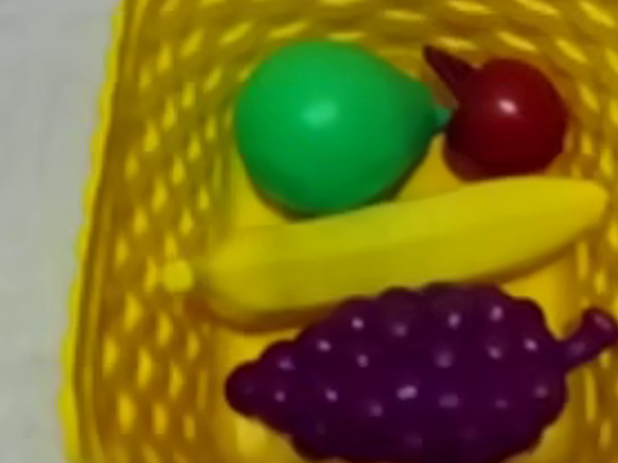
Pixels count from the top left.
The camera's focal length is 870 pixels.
Prompt: To grasp the green pear at pixel (327, 125), what opening width is needed? Answer in a sentence.
Response: In reality, the green pear at pixel (327, 125) is 2.7 inches wide.

Prompt: Distance between the green pear at pixel (327, 125) and the banana at pixel (383, 248) please
Answer in a sentence.
Response: The vector from the green pear at pixel (327, 125) to the banana at pixel (383, 248) has a length of 1.8 inches.

Prompt: Which is farther away in this picture, the small red fruit at pixel (505, 114) or the yellow basket at pixel (118, 341)? Answer in a sentence.
Response: Of the two, the small red fruit at pixel (505, 114) and the yellow basket at pixel (118, 341), the farther is the small red fruit.

Prompt: What is the true 3D distance from the yellow basket at pixel (118, 341) to the small red fruit at pixel (505, 114)? Answer in a sentence.
Response: The vector from the yellow basket at pixel (118, 341) to the small red fruit at pixel (505, 114) has a length of 6.4 inches.

